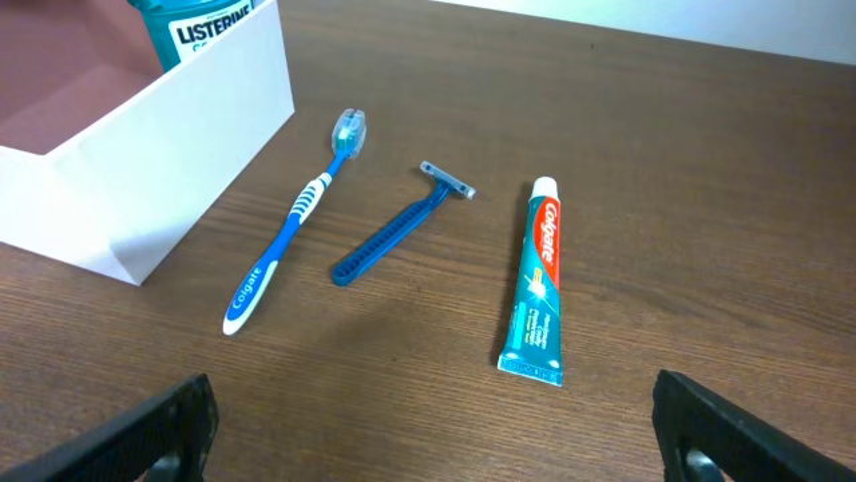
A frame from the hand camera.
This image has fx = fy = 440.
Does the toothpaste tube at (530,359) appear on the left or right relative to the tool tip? In this image, the toothpaste tube at (530,359) sits on the gripper's right.
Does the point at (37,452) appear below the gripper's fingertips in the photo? Yes.
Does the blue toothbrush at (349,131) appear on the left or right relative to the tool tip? In this image, the blue toothbrush at (349,131) sits on the gripper's left.
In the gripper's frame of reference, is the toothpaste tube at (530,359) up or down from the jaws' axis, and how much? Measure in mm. The gripper's vertical error to the toothpaste tube at (530,359), expressed in its own frame, is 82 millimeters down.
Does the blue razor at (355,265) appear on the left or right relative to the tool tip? In this image, the blue razor at (355,265) sits on the gripper's left.
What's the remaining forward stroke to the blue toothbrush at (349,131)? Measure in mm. To be level with the blue toothbrush at (349,131), the gripper must still advance 259 millimeters.
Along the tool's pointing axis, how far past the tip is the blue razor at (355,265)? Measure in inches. Depth-wise, along the approach, the blue razor at (355,265) lies in front of the fingers by 6.4 inches.
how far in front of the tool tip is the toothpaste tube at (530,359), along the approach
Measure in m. Moving straight along its axis, the tool tip reaches the level of the toothpaste tube at (530,359) after 0.111 meters.
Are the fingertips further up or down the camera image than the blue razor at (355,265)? The fingertips are further down in the camera image.
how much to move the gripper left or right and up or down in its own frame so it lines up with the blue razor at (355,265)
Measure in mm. Aligning the claw with the blue razor at (355,265) in the gripper's own frame takes 43 millimeters left and 54 millimeters down.
